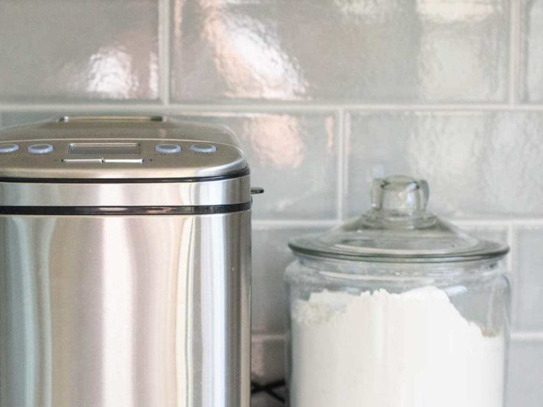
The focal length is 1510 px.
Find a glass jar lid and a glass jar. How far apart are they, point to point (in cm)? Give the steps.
Glass jar lid: at (398, 231), depth ≈ 126.2 cm
Glass jar: at (398, 355), depth ≈ 123.3 cm
Difference across the image ≈ 10.3 cm
Depth difference = 126.2 - 123.3 = 2.9 cm
Distance = √(difference across the image² + depth difference²) = √(10.3² + 2.9²) = 10.7 cm
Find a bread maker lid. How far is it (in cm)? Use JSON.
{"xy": [107, 164], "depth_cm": 112.1}
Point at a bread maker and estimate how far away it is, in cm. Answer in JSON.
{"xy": [107, 331], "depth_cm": 113.2}
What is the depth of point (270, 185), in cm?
140.9
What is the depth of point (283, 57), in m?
1.387
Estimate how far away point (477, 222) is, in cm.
142.2
